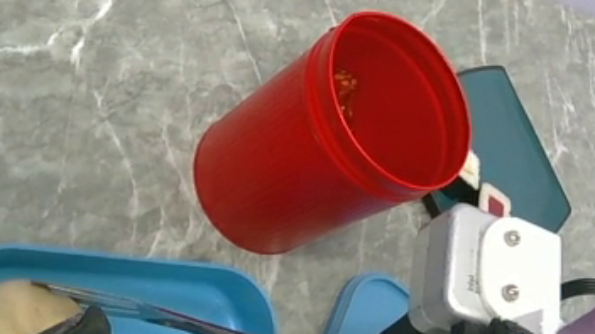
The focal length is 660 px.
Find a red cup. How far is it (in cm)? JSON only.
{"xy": [294, 167], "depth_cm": 37.0}
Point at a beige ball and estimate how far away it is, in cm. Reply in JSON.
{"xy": [16, 307], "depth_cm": 32.6}
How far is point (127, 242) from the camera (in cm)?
41.1
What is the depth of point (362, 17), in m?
0.363
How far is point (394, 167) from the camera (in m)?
0.433
